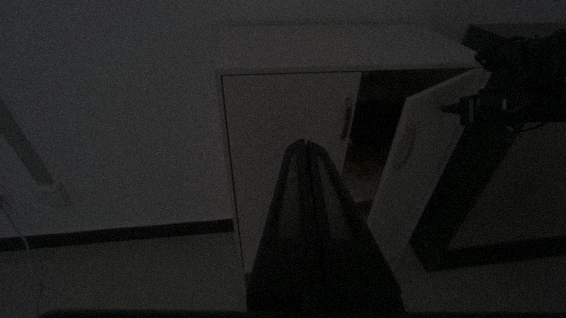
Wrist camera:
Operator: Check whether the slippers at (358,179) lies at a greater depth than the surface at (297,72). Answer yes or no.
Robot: Yes.
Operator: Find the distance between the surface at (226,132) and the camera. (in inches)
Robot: Around 18.8 inches.
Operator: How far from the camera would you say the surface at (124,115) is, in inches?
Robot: Around 28.8 inches.
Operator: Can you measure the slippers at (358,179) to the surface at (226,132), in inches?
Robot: Around 18.5 inches.
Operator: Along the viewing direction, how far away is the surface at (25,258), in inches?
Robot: Around 37.7 inches.
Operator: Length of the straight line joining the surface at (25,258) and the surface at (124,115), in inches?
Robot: Around 26.5 inches.
